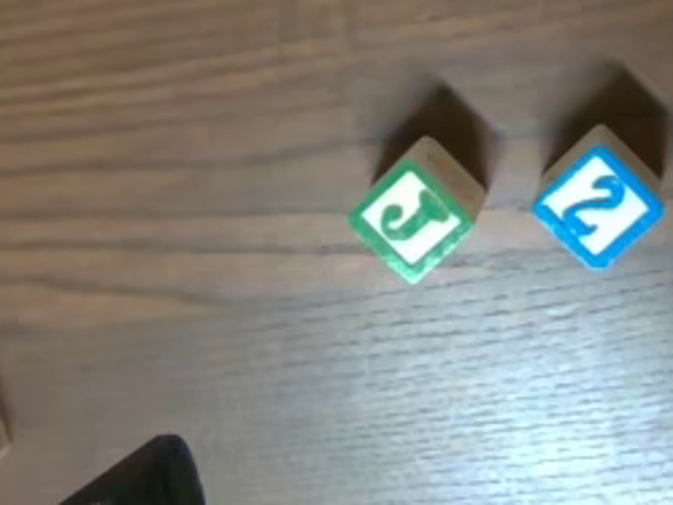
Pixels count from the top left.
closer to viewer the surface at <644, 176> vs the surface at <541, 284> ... surface at <644, 176>
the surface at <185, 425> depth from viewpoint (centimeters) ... 36.2
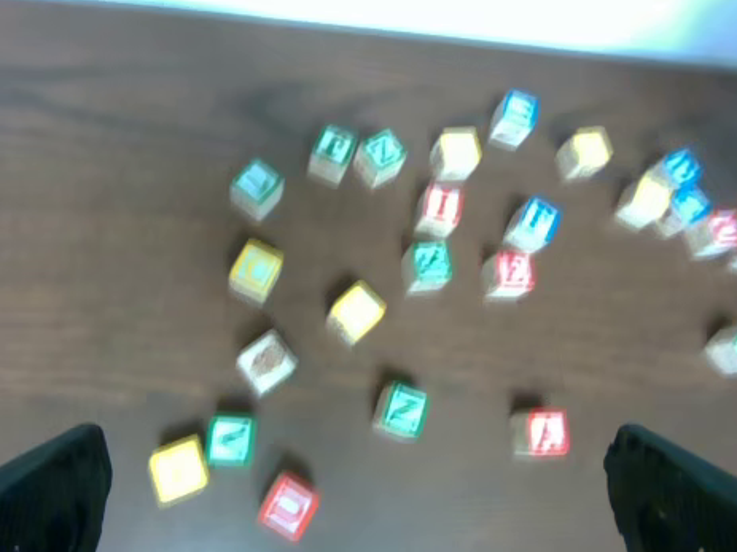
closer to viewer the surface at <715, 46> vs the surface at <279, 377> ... surface at <279, 377>
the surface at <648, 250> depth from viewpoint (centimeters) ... 49.0
